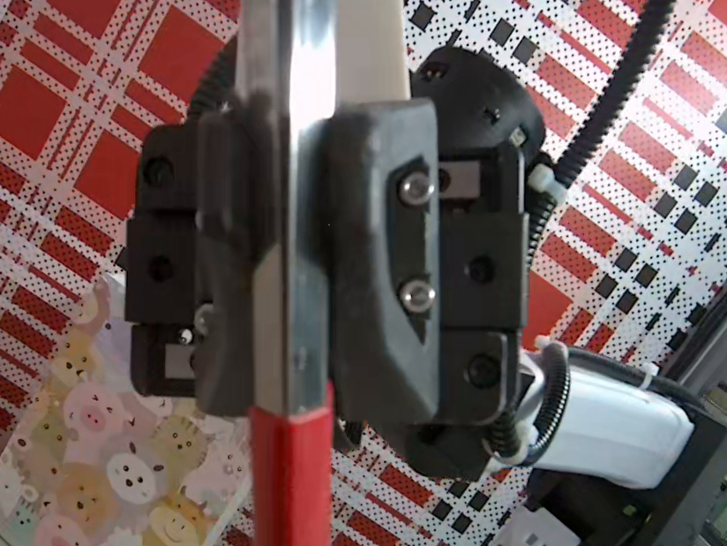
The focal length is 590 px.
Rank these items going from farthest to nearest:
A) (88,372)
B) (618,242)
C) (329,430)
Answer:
(618,242) > (88,372) > (329,430)

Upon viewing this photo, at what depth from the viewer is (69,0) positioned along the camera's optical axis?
611 mm

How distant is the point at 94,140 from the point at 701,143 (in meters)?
0.659

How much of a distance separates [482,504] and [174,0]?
0.651m

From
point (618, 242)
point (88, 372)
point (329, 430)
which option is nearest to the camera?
point (329, 430)

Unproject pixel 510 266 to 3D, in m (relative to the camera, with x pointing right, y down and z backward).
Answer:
(0.034, 0.000, -0.161)

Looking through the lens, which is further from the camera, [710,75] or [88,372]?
[710,75]

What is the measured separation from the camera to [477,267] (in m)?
0.160

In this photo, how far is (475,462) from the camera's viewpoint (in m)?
0.271

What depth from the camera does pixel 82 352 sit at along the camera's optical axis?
50.5cm

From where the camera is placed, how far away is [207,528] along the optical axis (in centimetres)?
49.4

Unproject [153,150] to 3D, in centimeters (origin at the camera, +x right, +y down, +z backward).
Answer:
(-5.4, -2.9, -14.7)

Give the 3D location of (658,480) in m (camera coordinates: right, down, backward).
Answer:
(0.184, 0.129, -0.424)

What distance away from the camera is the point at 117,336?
504mm

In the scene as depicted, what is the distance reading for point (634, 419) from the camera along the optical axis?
39.0 cm

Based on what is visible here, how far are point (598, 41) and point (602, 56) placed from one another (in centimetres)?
1.5

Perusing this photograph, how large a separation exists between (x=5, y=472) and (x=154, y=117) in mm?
381

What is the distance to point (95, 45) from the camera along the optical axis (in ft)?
2.033

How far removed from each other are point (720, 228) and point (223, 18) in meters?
0.585

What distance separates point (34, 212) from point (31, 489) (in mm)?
289

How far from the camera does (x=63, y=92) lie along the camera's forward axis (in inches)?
24.28

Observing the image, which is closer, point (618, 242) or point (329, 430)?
point (329, 430)
